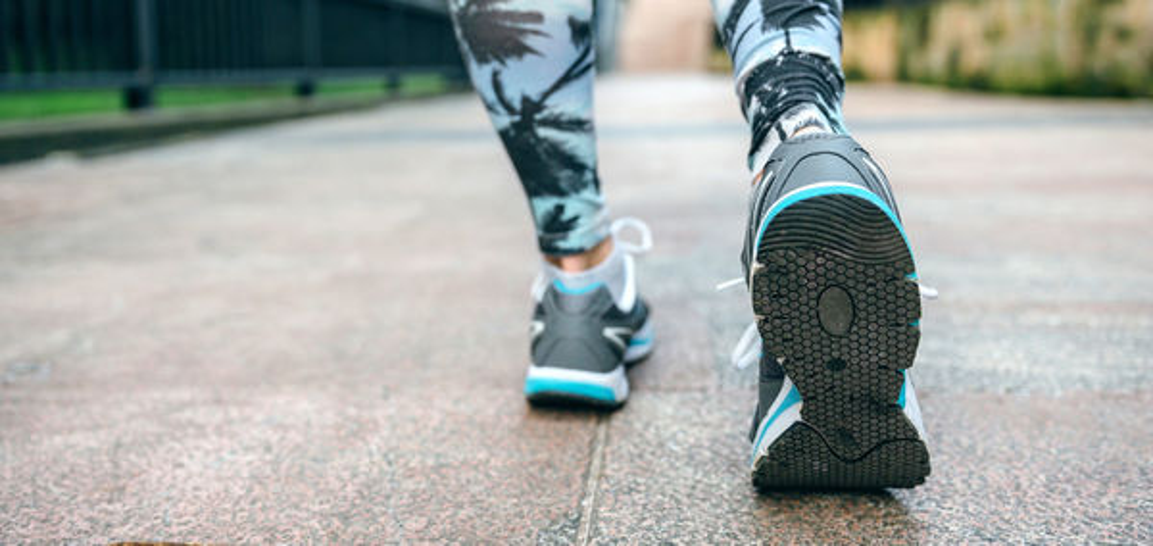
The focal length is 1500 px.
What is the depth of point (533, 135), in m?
1.148
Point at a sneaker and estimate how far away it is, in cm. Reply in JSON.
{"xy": [831, 323], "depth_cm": 89.6}
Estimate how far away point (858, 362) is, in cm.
90.1
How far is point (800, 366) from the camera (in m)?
0.909
